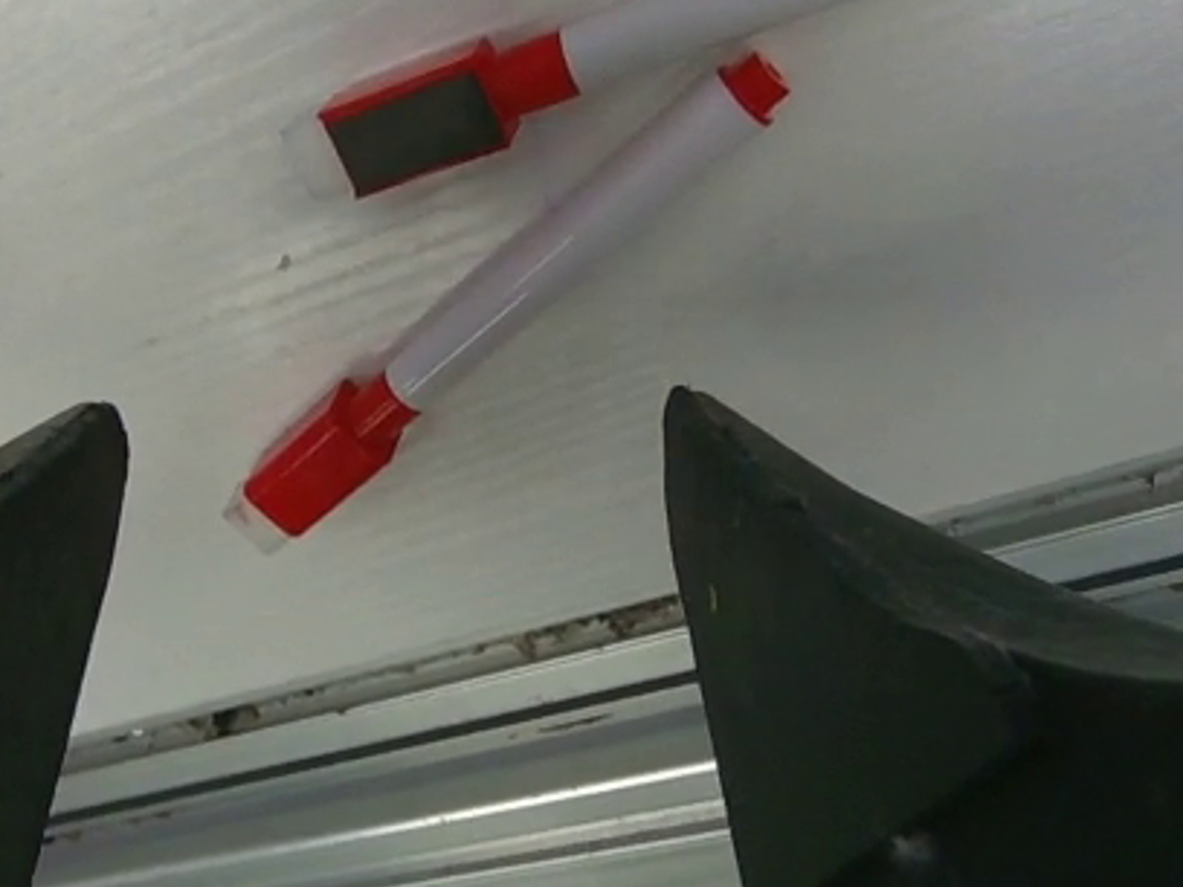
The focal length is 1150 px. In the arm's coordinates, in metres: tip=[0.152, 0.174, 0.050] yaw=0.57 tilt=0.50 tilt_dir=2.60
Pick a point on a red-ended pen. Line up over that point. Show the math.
Red-ended pen: at (346, 439)
Going straight down, the gripper lands at: (441, 332)
Gap right in the image ≈ -0.014 m
Gap up in the image ≈ -0.017 m
Image right, in the arm's axes = (cos(yaw), sin(yaw)) = (cos(0.57), sin(0.57)) = (0.842, 0.540)
Image up, in the arm's axes = (-sin(yaw), cos(yaw)) = (-0.540, 0.842)
Move = gap right × image right + gap up × image up = -0.014 × (0.842, 0.540) + (-0.017) × (-0.540, 0.842) = (-0.003, -0.022) m
Target = tip + move = (0.152, 0.174) + (-0.003, -0.022) = (0.149, 0.152) m
Distance to move = √((-0.003)² + (-0.022)²) = 0.022 m
Lined up already (within 0.02 m)? 0.022 ≥ 0.02, so no
